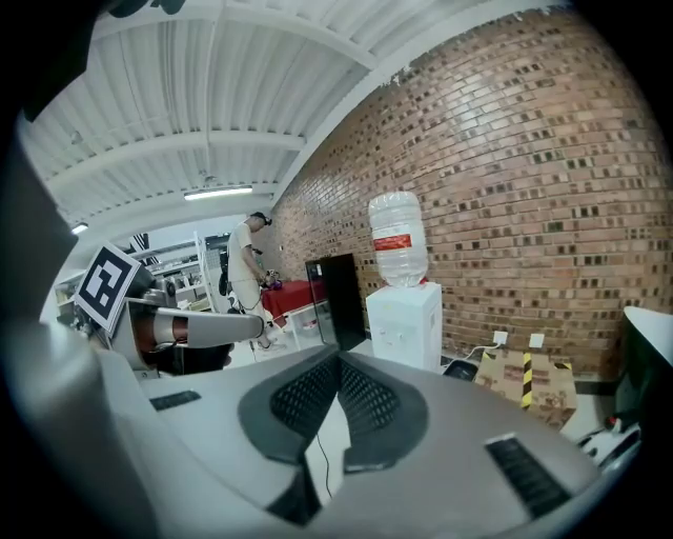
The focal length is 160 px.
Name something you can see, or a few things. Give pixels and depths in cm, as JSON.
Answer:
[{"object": "dispenser", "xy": [404, 321], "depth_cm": 61.0}]

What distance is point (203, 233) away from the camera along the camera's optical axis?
331.5 cm

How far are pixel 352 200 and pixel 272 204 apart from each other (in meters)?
2.725

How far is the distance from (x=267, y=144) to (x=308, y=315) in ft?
7.473

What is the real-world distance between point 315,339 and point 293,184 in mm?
2351

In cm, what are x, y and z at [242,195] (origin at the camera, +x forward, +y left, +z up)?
(313.6, 220.0, 167.0)

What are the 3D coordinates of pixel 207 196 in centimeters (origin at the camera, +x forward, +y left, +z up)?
(195.5, 205.5, 112.8)

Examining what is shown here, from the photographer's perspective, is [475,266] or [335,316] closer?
[475,266]

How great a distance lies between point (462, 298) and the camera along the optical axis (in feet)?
2.845

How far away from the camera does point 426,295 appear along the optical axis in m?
0.607

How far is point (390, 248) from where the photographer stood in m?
0.637

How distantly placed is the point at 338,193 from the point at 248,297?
1470mm

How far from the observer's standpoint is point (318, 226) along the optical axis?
80.93 inches

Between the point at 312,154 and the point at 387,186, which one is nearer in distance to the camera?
the point at 387,186

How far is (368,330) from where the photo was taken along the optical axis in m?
1.673

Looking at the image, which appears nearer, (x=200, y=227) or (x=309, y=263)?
(x=309, y=263)

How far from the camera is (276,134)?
1.660m

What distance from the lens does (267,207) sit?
356.9cm
